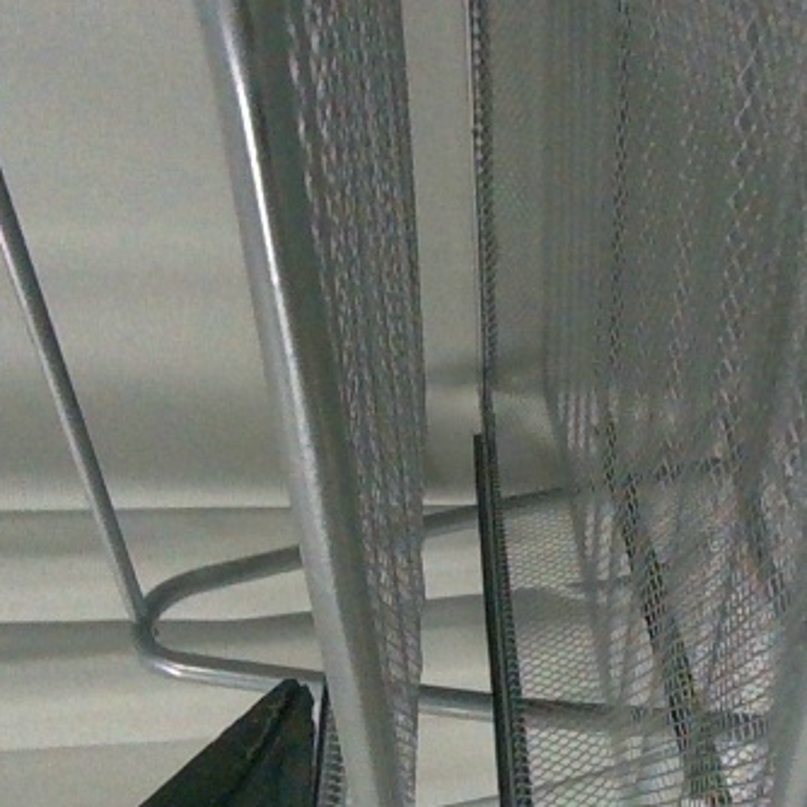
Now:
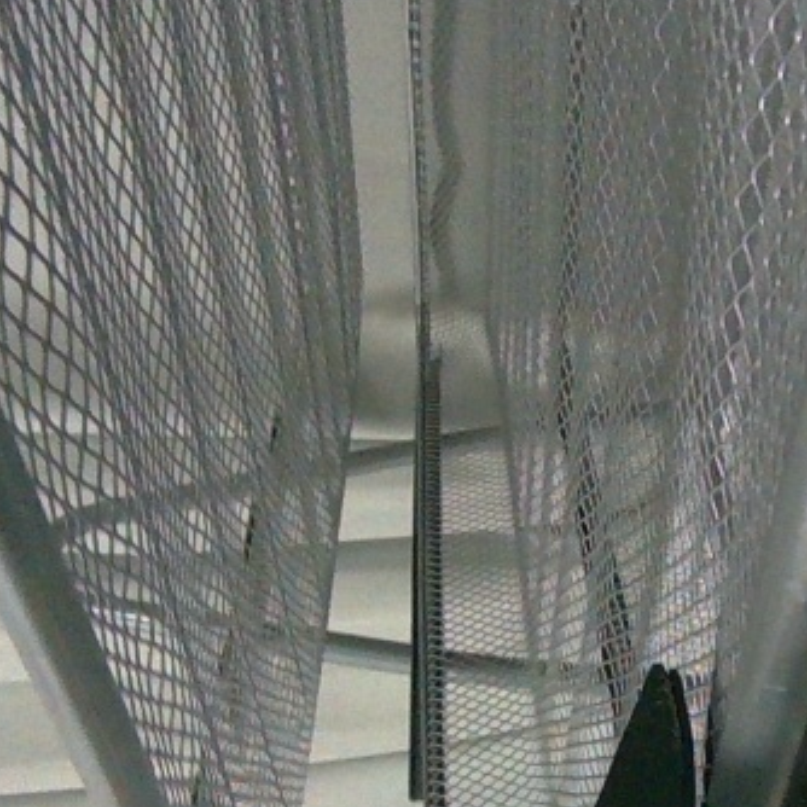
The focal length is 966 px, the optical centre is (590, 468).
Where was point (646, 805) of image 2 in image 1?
on the gripper
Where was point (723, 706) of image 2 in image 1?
on the gripper
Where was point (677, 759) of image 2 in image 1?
on the gripper
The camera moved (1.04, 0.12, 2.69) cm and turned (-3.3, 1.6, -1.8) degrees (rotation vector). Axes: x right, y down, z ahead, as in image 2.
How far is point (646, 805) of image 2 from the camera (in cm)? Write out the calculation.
In image 1: it moves with the camera, so can't triangulate
Estimated depth ≈ 7.6 cm
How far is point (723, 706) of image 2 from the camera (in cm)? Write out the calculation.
In image 1: it moves with the camera, so can't triangulate
Estimated depth ≈ 7.8 cm
